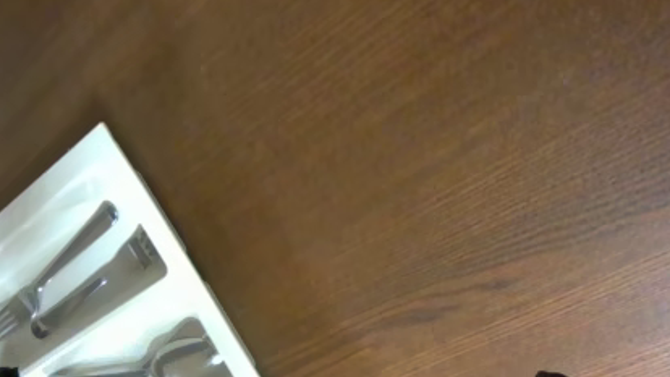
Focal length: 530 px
How far away from the viewer does pixel column 314, row 130 sit?
(a) 76 cm
(b) 37 cm
Answer: (b)
Looking at this photo, what's the depth of pixel column 596, row 219?
(a) 51 cm
(b) 22 cm
(c) 33 cm
Answer: (c)
Can you tell how far pixel column 646, row 199 is from the camera?
(a) 16 cm
(b) 32 cm
Answer: (b)
What is the direct line distance between pixel column 314, row 130 and pixel column 342, row 173?
(a) 2 cm
(b) 4 cm
Answer: (b)
What's the distance to pixel column 342, row 173 from the camera position?
(a) 63 cm
(b) 37 cm
(c) 108 cm
Answer: (b)
camera to pixel column 353, row 374 distance pls
(a) 27 cm
(b) 38 cm
(c) 53 cm
Answer: (b)
